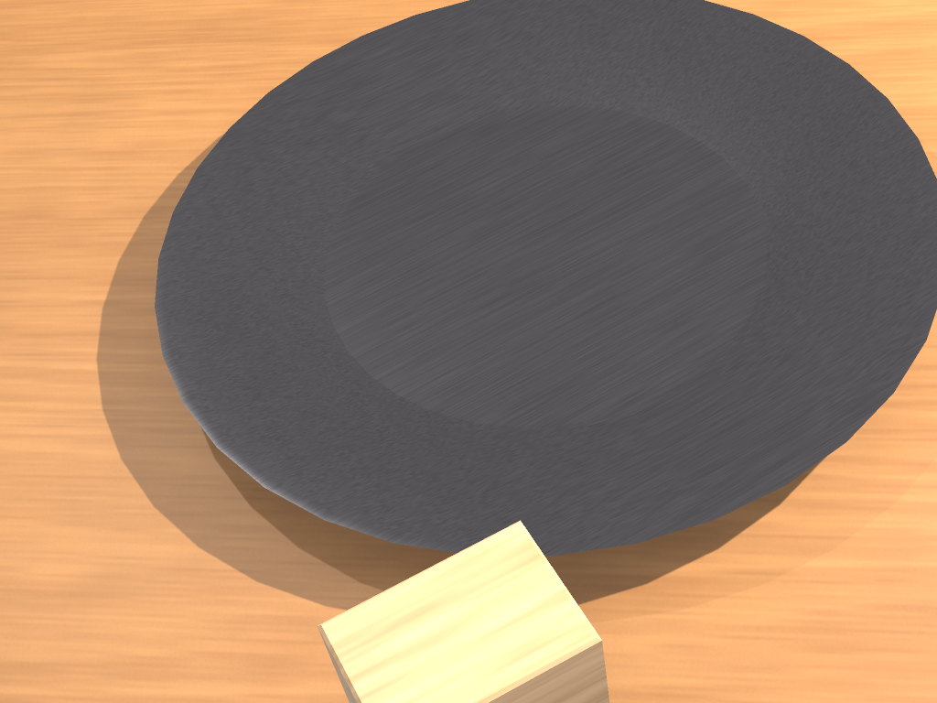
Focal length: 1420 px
Okay, how far behind the surface at (x=215, y=312) does the surface at (x=647, y=10) sit? Use centimetres. -> The surface at (x=647, y=10) sits 7.3 cm further back.
The surface at (x=821, y=423) or the surface at (x=46, y=292), which one's closer? -> The surface at (x=821, y=423).
At what distance from the camera does the plate at (x=550, y=272) appear? Use centimetres. -> I'd say 48.0 cm.
How much distance separates the camera from the surface at (x=693, y=200)? Use centimetres. -> Its depth is about 49.4 cm.
Estimate how far from the lens the surface at (x=591, y=402) is. Use centimetres. -> 44.2 cm or so.
The surface at (x=932, y=240) — depth? Use centimetres. -> Its depth is about 44.9 cm.
